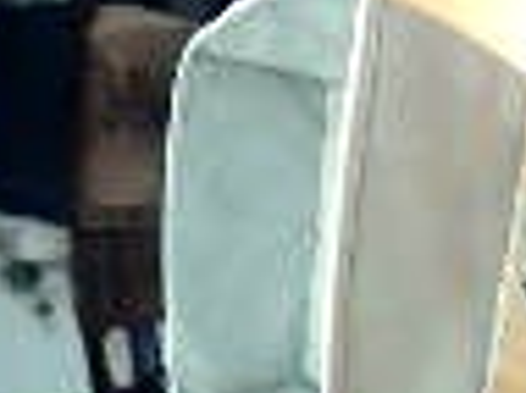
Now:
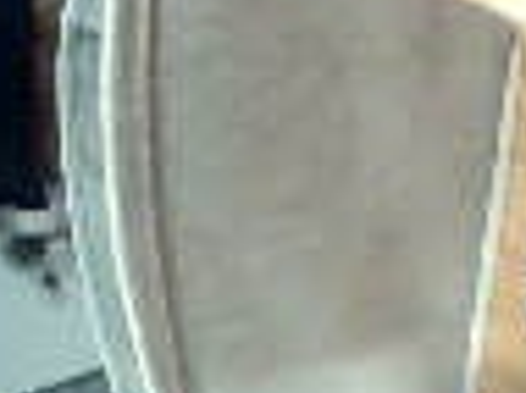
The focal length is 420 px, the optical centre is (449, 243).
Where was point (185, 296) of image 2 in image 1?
[364, 200]
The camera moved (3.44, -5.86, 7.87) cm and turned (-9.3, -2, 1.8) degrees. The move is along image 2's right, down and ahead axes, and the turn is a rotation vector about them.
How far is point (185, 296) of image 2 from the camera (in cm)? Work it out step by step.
Same point in image 1: (364, 200)
Lens distortion: too large to triangulate
Depth ≈ 9.3 cm
